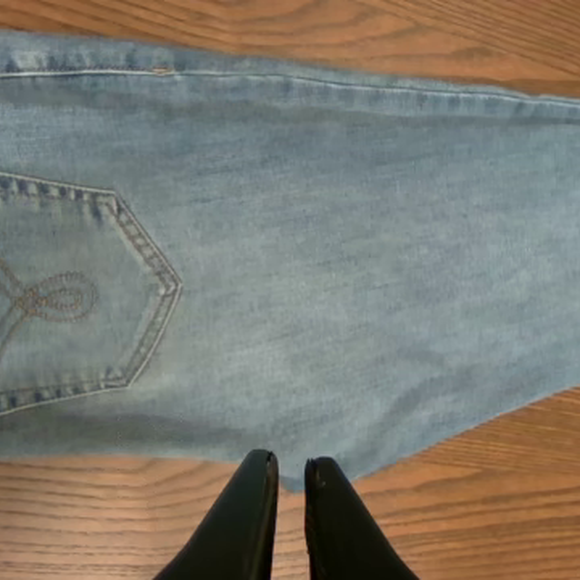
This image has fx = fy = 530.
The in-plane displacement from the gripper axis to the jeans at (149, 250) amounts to 83 mm left and 39 mm down.
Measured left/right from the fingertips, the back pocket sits 152 mm left.
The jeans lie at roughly 301 mm from the camera.
